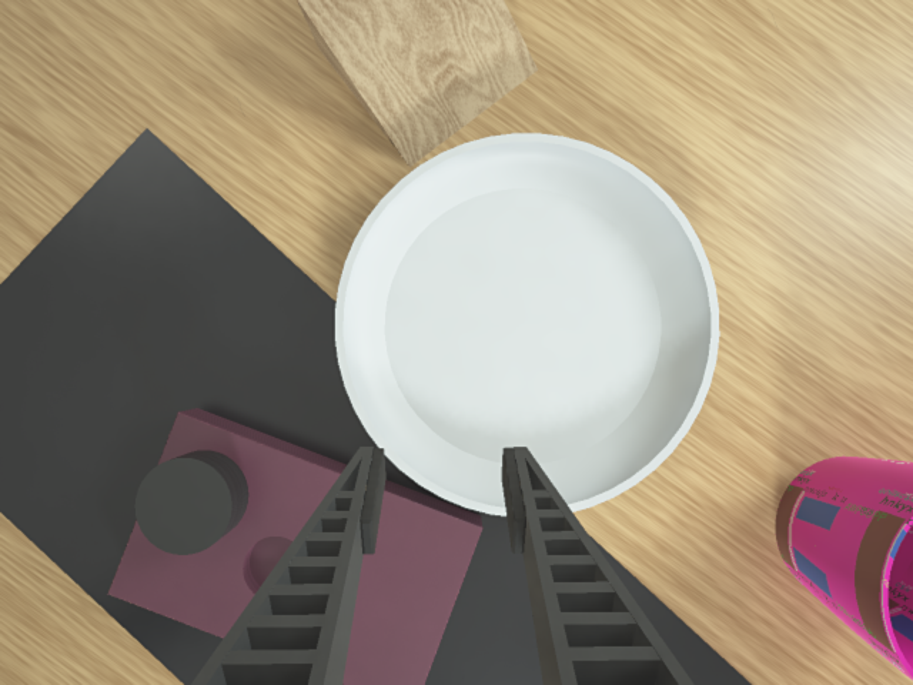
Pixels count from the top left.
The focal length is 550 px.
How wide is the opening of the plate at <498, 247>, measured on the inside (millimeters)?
Roughly 194 millimeters.
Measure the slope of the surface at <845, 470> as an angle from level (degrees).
Roughly 83°.
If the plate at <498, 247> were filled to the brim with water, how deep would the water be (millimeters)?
Roughly 19 millimeters.
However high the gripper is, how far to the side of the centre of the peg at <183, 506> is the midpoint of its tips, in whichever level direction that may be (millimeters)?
Roughly 140 millimeters.
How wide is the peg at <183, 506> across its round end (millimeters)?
Roughly 47 millimeters.
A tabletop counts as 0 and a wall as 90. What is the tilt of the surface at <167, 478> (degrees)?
Roughly 0°.
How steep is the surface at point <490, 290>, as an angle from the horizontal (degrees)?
Roughly 0°.
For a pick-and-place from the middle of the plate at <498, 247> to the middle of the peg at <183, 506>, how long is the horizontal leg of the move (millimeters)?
Roughly 193 millimeters.
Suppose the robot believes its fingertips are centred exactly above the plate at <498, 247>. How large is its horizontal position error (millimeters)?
Roughly 56 millimeters.
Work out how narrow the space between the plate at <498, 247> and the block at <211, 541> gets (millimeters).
Roughly 8 millimeters.
